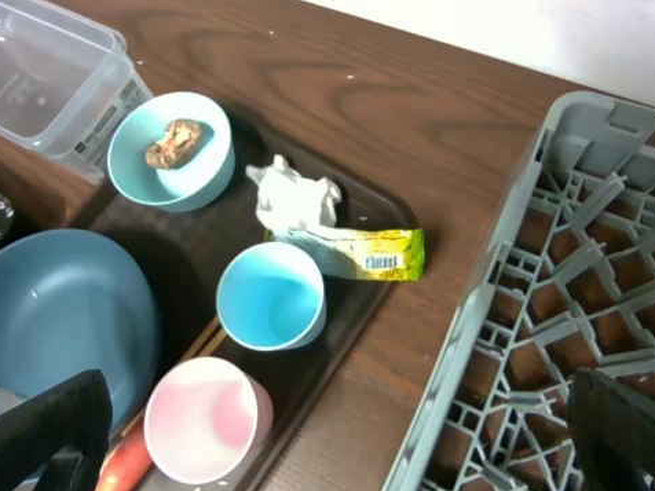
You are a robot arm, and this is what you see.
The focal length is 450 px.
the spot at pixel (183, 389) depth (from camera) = 30.0 cm
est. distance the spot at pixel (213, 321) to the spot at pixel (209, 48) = 31.9 cm
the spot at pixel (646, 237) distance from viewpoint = 34.6 cm
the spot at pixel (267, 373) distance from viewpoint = 37.8 cm
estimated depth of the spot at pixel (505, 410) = 33.2 cm
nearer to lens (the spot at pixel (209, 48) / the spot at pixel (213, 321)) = the spot at pixel (213, 321)
